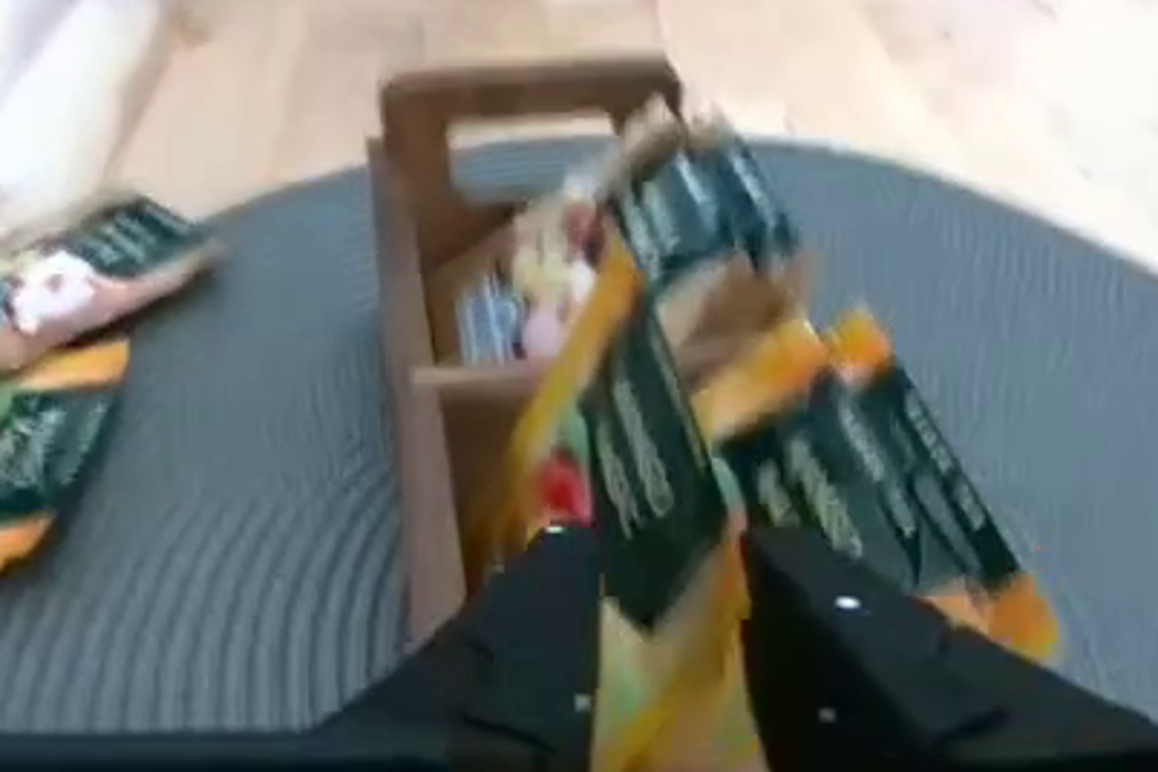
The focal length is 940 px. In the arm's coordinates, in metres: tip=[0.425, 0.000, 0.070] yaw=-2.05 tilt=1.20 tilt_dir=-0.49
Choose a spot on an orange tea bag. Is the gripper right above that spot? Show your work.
Orange tea bag: pixel (643, 482)
Spot straight below the gripper: (659, 616)
Gap right in the image ~ -0.001 m
Gap up in the image ~ 0.020 m
Image right, in the arm's axes = (cos(yaw), sin(yaw)) = (cos(-2.05), sin(-2.05)) = (-0.461, -0.887)
Image up, in the arm's axes = (-sin(yaw), cos(yaw)) = (0.887, -0.461)
Move = gap right * image right + gap up * image up = -0.001 * (-0.461, -0.887) + 0.020 * (0.887, -0.461) = (0.018, -0.008) m
Goal = tip + move = (0.425, 0.000) + (0.018, -0.008) = (0.443, -0.008) m
Length of the move = sqrt(0.018**2 + (-0.008)**2) = 0.01970 m
Lined up (within 0.02 m)? 0.01970 < 0.02, so yes
